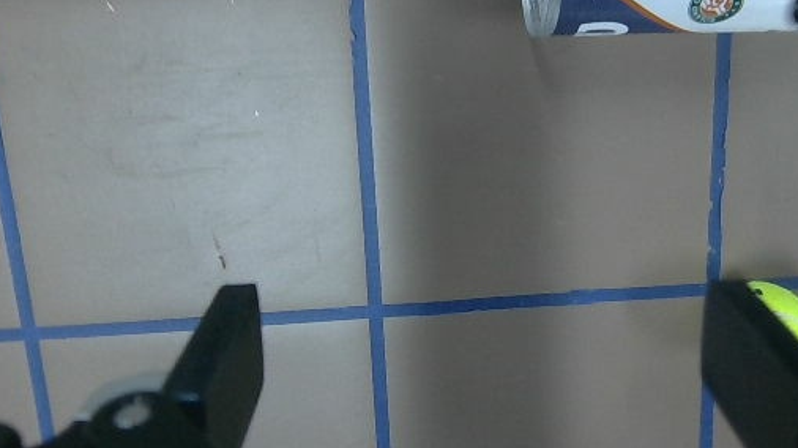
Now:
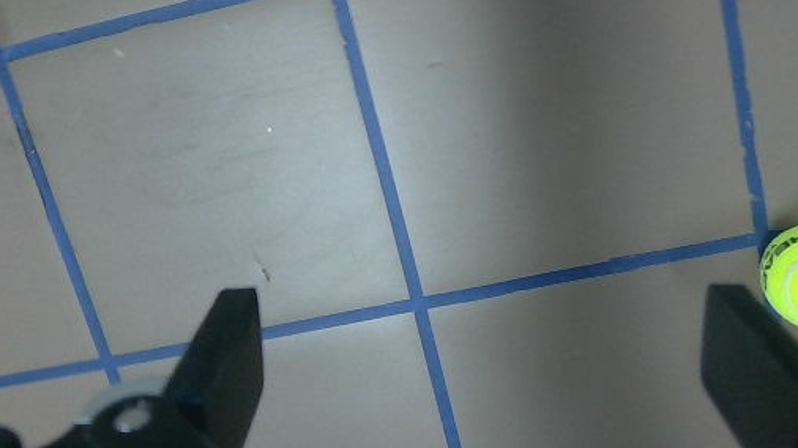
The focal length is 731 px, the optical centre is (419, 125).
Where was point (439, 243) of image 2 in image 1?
[408, 254]
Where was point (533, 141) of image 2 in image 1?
[519, 166]
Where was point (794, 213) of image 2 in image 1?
[744, 269]
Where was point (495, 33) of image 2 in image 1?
[501, 56]
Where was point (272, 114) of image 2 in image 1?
[262, 98]
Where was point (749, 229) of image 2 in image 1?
[702, 279]
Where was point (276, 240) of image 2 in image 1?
[242, 228]
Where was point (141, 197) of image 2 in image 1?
[104, 162]
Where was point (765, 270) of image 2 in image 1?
hidden
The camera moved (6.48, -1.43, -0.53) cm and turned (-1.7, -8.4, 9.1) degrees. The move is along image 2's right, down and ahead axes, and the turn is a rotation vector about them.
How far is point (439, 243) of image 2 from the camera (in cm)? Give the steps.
Same point in image 1: (408, 254)
Lens distortion: small
With the camera's turn undone = (408, 254) rotated by (1.7, 8.4, -9.1) degrees = (534, 225)
Disparity in x = 534 − 439 = 95 px
Pixels from centre = 534 − 419 = 115 px
Depth = (focal length × move right − pixels from centre × move ahead) / disparity = (731 × 6.48 − 115 × (-0.53)) / 95 = (4736.88 − (-60.95)) / 95 = 4797.83 / 95 = 50.5 cm
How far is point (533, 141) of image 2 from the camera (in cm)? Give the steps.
Same point in image 1: (519, 166)
Lens distortion: small
With the camera's turn undone = (519, 166) rotated by (1.7, 8.4, -9.1) degrees = (634, 120)
Disparity in x = 634 − 533 = 101 px
Pixels from centre = 634 − 419 = 215 px
Depth = (focal length × move right − pixels from centre × move ahead) / disparity = (731 × 6.48 − 215 × (-0.53)) / 101 = (4736.88 − (-113.95)) / 101 = 4850.83 / 101 = 48.0 cm
